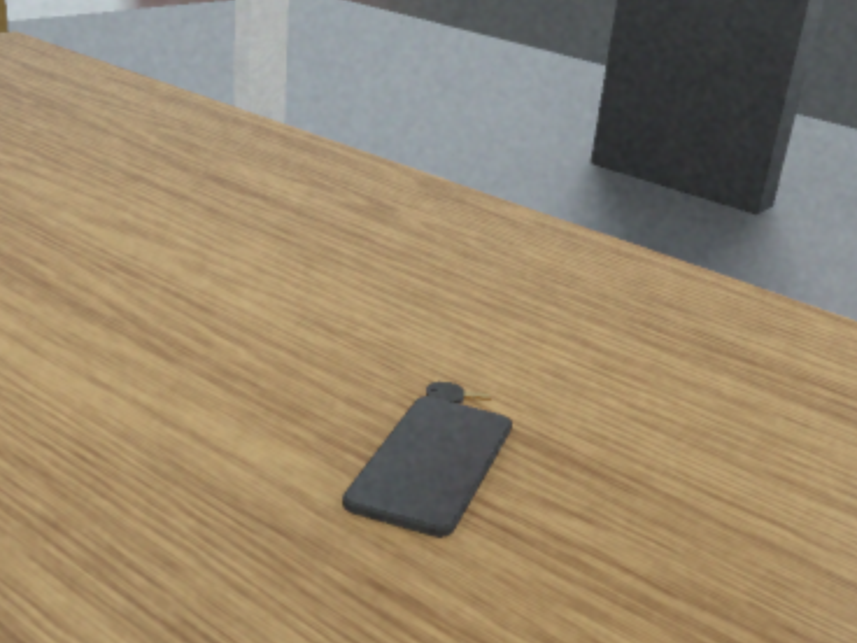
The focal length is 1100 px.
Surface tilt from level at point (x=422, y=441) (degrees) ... 0 degrees
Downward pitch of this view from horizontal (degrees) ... 25 degrees
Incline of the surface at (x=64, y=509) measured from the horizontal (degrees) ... 0 degrees
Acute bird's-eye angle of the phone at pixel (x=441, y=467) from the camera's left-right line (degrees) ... 71 degrees
